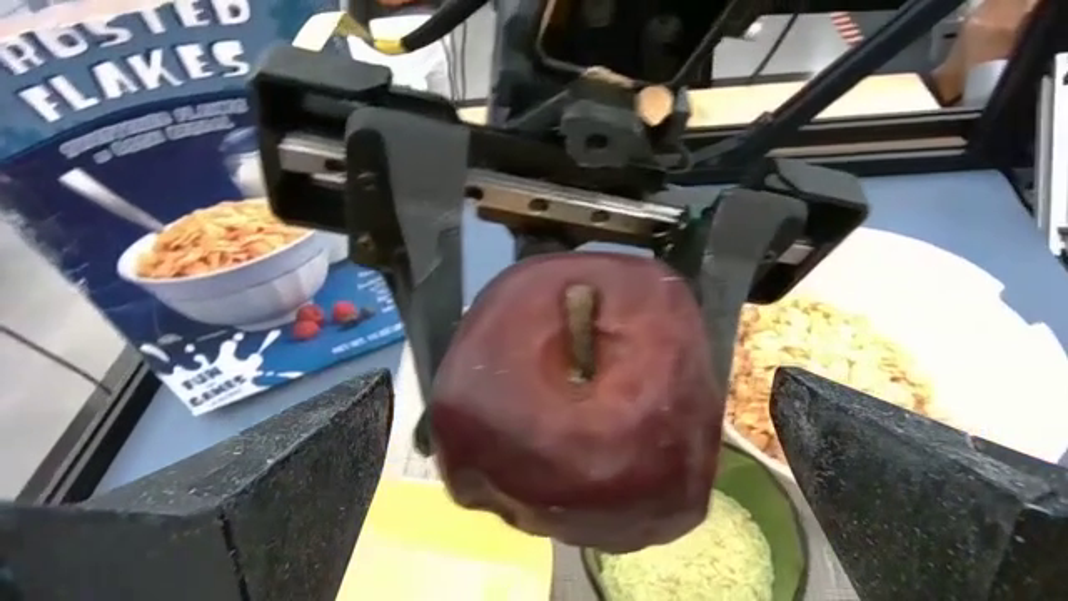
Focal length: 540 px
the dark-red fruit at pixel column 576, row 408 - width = 5.5 centimeters
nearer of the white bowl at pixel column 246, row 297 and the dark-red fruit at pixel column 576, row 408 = The dark-red fruit
